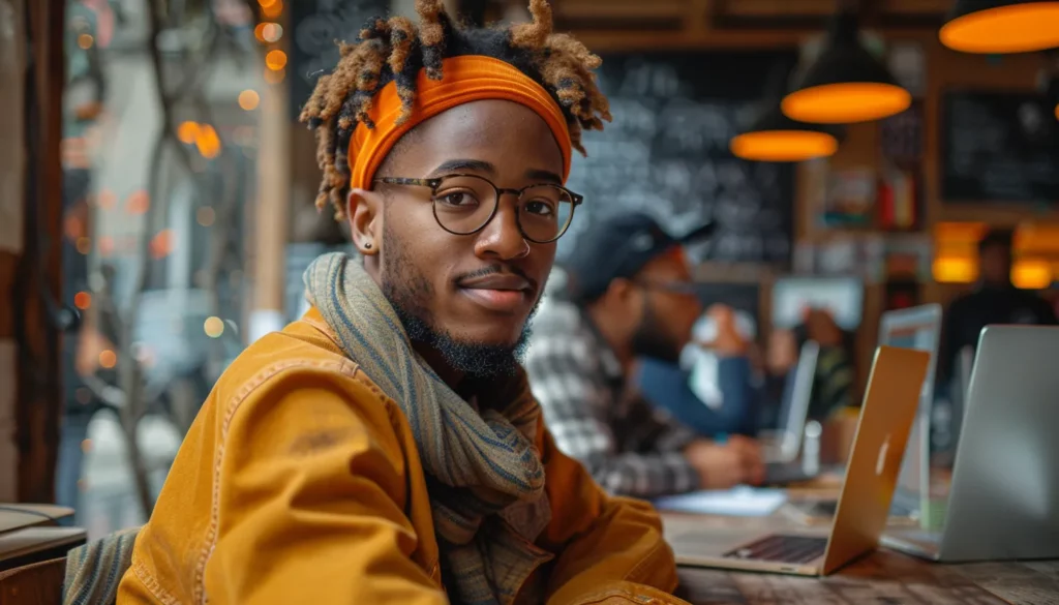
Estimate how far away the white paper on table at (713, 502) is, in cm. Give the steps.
Endpoints: (656, 501), (786, 501)
Physical size ≈ 33.4 cm
Size in pixels = 786 - 656 = 130 px
Focal length ≈ 890 px
Distance = focal length × physical size / size in pixels = 890 × 33.4 / 130 = 228.7 cm
